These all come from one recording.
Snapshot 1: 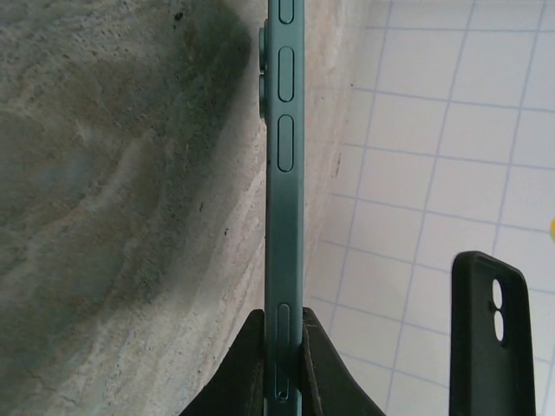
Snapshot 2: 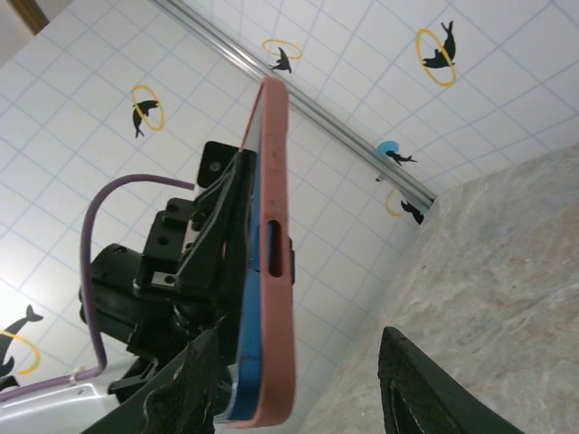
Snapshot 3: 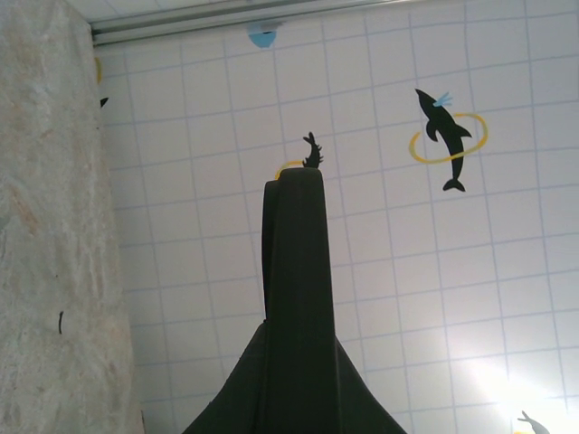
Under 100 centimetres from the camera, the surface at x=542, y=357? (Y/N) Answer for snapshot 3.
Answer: Y.
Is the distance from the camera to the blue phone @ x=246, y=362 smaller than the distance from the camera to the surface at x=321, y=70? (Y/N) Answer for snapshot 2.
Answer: Y.
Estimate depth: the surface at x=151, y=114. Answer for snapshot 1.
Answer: Roughly 8.7 centimetres.
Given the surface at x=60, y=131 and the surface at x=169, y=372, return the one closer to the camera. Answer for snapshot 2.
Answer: The surface at x=169, y=372.
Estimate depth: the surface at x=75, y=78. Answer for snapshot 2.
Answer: Roughly 76.4 centimetres.
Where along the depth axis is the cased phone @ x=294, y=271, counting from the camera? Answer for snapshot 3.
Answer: Roughly 6.2 centimetres.
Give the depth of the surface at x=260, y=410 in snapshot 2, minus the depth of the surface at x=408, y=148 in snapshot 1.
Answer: -34.5 centimetres.
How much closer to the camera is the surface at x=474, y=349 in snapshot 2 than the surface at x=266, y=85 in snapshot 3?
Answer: 17.2 centimetres.
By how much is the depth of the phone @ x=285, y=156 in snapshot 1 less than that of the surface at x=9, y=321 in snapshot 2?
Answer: 60.2 centimetres.
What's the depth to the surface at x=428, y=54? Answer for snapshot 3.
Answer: Roughly 60.1 centimetres.
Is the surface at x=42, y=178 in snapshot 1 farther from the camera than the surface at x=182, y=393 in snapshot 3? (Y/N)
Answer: N.
